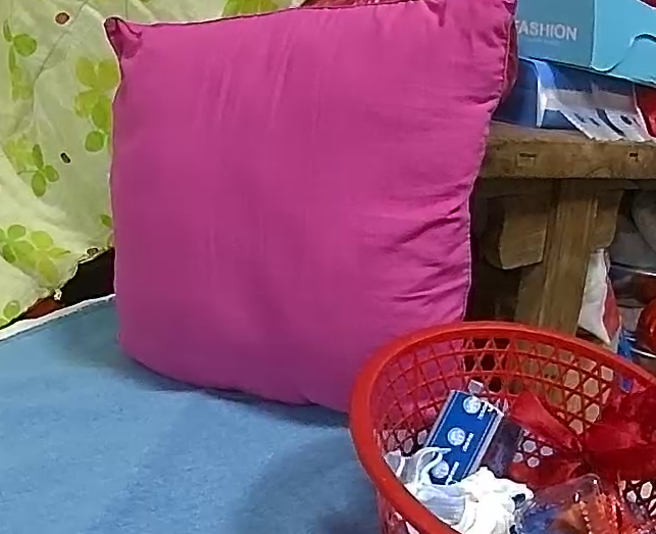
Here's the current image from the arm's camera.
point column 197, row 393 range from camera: 23.3 inches
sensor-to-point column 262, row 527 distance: 17.1 inches
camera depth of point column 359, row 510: 17.7 inches
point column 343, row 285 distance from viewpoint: 19.2 inches
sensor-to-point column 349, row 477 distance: 19.2 inches
